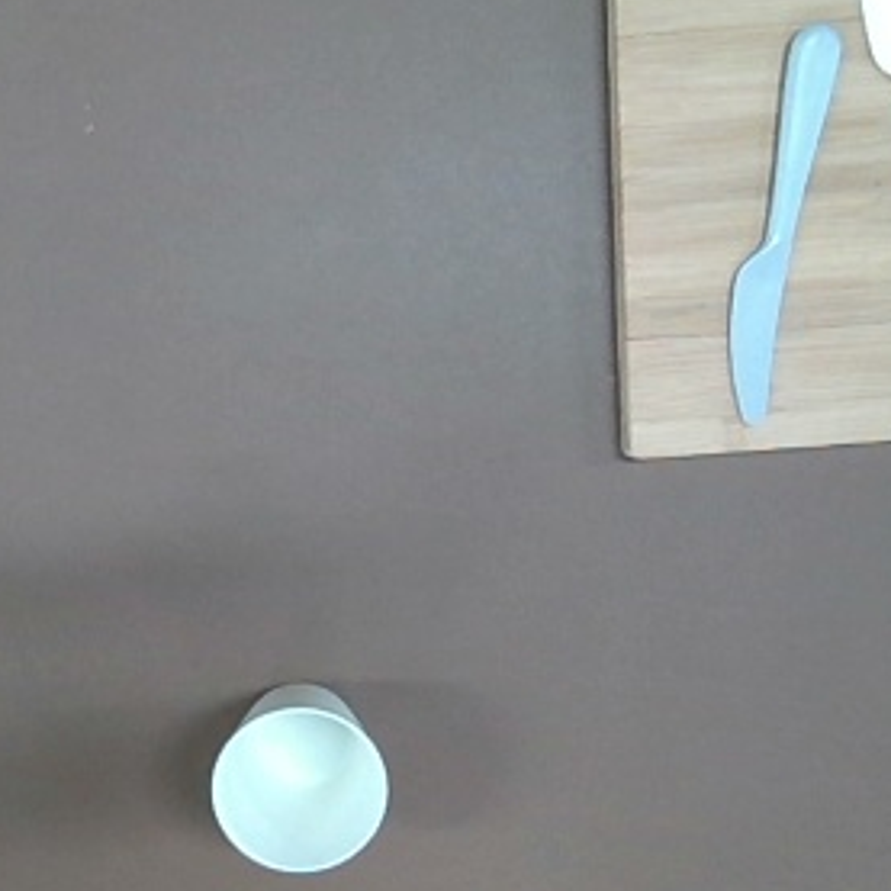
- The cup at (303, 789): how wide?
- approximately 0.076 m
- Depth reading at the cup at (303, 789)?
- approximately 0.551 m
